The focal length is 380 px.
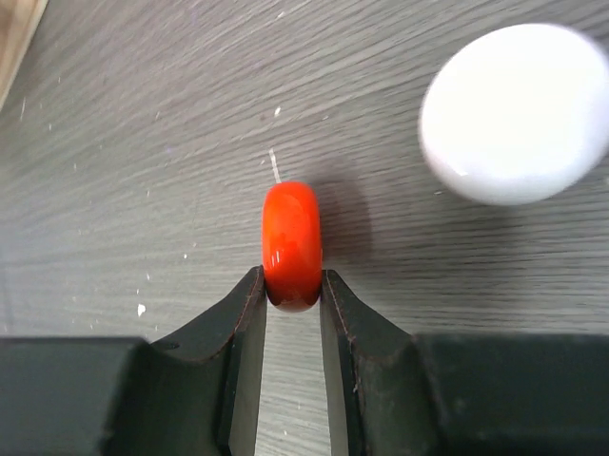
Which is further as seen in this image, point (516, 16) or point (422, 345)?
point (516, 16)

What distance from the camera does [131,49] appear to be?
231mm

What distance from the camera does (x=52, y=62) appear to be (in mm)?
298

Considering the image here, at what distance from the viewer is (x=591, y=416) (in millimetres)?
29

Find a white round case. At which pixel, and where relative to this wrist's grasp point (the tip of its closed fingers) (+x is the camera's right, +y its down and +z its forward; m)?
(514, 114), offset (0.059, -0.049, -0.051)

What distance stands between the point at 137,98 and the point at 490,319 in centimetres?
22.8

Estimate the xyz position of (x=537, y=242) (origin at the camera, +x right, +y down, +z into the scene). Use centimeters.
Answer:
(7.3, 0.3, 11.4)

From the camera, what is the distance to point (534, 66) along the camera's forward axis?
9.4cm

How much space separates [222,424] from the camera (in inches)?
2.62

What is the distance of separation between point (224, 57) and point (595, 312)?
183mm

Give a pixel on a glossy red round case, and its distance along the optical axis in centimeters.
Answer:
[292, 242], 12.1 centimeters

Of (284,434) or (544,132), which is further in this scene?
(284,434)

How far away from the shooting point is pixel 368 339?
7.7cm

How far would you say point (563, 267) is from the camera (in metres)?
0.111

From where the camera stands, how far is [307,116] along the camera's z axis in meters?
0.159

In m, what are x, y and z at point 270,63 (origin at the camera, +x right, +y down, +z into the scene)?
(-0.013, -0.076, 0.168)

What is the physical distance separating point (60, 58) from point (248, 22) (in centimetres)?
20.4

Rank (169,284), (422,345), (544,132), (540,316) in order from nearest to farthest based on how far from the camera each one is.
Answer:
(422,345), (544,132), (540,316), (169,284)

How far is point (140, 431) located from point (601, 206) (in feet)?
0.407
